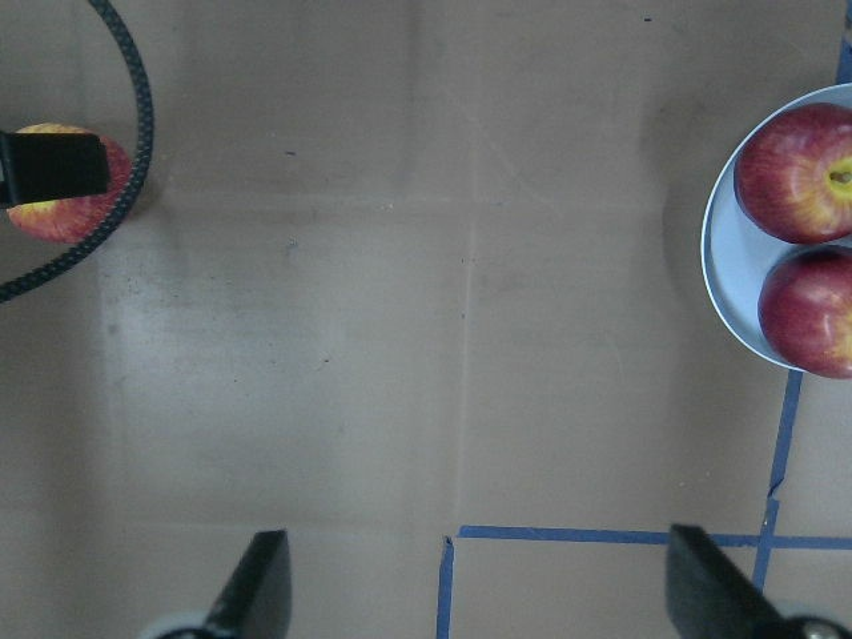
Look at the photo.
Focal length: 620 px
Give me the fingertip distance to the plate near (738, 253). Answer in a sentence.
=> That's about 32.9 cm.
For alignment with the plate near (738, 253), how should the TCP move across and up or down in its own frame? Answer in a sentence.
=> Move 19.1 cm to the right and 7.3 cm up.
